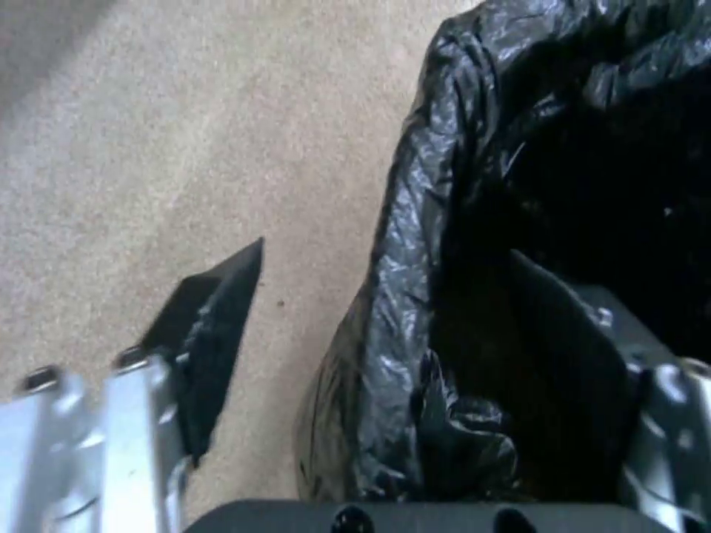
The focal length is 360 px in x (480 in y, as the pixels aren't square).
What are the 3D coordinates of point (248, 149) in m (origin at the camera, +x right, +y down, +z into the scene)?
(-0.108, -0.086, 0.358)

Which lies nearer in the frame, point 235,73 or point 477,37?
point 477,37

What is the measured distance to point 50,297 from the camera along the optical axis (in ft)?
0.932

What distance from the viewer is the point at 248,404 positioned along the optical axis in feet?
1.006

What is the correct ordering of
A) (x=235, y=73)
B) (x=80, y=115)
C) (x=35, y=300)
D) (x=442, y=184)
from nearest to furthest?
(x=442, y=184), (x=35, y=300), (x=80, y=115), (x=235, y=73)

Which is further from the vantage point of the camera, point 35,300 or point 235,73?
point 235,73

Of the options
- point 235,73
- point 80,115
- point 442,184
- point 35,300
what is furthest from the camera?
point 235,73

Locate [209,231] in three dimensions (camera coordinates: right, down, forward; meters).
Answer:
(-0.135, -0.023, 0.330)

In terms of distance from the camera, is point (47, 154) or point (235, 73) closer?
point (47, 154)

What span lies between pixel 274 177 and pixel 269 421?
0.569 feet

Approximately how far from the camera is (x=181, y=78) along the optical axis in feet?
1.167

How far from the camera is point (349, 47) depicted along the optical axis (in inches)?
16.46

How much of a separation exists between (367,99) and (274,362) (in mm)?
238

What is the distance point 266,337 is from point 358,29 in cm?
29.0

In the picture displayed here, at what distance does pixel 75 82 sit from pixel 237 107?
142mm

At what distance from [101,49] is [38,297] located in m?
0.182

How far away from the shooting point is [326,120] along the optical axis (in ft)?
1.273

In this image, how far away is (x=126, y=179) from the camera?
1.048 ft

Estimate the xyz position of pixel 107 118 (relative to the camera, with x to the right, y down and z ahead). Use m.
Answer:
(-0.229, -0.101, 0.327)

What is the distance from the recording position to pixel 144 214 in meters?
0.317

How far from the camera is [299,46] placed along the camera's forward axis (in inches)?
15.81

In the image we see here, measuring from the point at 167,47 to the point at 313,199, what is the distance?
186 mm

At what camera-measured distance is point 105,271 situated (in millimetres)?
299
